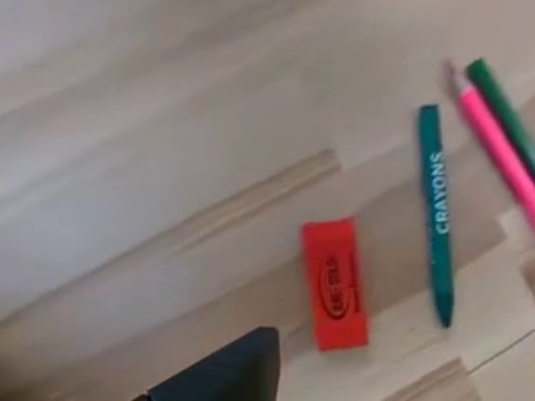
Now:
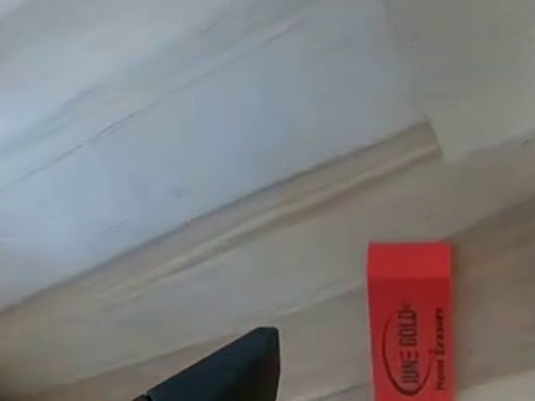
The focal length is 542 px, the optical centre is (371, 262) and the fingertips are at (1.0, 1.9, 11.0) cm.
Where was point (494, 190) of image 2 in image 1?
[372, 184]
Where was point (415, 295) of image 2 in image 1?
[336, 250]
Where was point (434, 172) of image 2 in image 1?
[336, 177]
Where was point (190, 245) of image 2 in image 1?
[175, 241]
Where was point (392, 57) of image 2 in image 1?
[306, 113]
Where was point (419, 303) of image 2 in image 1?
[338, 254]
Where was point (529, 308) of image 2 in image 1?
[403, 252]
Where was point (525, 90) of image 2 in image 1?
[381, 127]
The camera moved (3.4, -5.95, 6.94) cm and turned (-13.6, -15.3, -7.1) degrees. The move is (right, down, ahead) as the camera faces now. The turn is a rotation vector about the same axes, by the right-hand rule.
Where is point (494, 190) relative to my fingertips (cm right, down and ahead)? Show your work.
Match in image 1: (372, 184)
Lens distortion: small
Without the rotation = (372, 184) rotated by (13.6, 15.3, 7.1) degrees = (545, 49)
Shift in y = 49 − 190 = -141 px
Pixels from centre = 49 − 262 = -213 px
Depth = (focal length × move down − pixels from centre × move ahead) / shift = (542 × (-5.95) − (-213) × 6.94) / (-141) = (-3224.9 − (-1478.22)) / (-141) = -1746.68 / (-141) = 12.4 cm
Right of the camera = (x − centre x) × depth / focal length = (494 − 371) × 12.4 / 542 = 2.8 cm
Down from the camera = (y − centre y) × depth / focal length = (190 − 262) × 12.4 / 542 = -1.6 cm
Offset = (right, down, depth) − fingertips = (2.8, -1.6, 12.4) − (1.0, 1.9, 11.0) = (1.8, -3.5, 1.4) cm
If I closed now, would that point be between the fingertips? no
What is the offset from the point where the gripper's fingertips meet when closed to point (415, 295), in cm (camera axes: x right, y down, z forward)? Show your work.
Match in image 1: (336, 250)
Lens distortion: small
Without the rotation = (336, 250) rotated by (13.6, 15.3, 7.1) degrees = (494, 121)
Shift in y = 121 − 295 = -174 px
Pixels from centre = 121 − 262 = -141 px
Depth = (focal length × move down − pixels from centre × move ahead) / shift = (542 × (-5.95) − (-141) × 6.94) / (-174) = (-3224.9 − (-978.54)) / (-174) = -2246.36 / (-174) = 12.9 cm
Right of the camera = (x − centre x) × depth / focal length = (415 − 371) × 12.9 / 542 = 1.0 cm
Down from the camera = (y − centre y) × depth / focal length = (295 − 262) × 12.9 / 542 = 0.8 cm
Offset = (right, down, depth) − fingertips = (1.0, 0.8, 12.9) − (1.0, 1.9, 11.0) = (0.0, -1.1, 1.9) cm
If I closed now, would that point be between the fingertips? no
